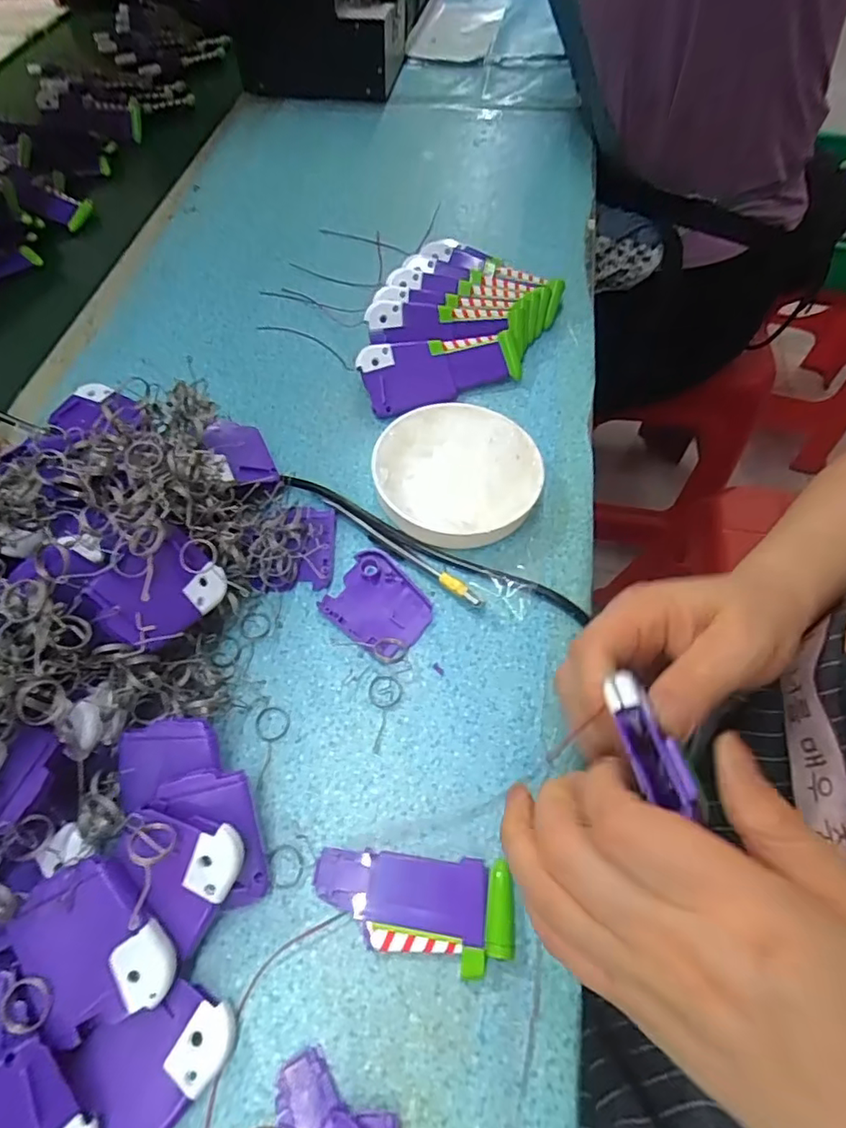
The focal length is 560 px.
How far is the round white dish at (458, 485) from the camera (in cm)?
37.0
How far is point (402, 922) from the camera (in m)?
0.248
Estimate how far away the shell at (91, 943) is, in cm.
22.8
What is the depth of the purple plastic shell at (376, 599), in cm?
33.7
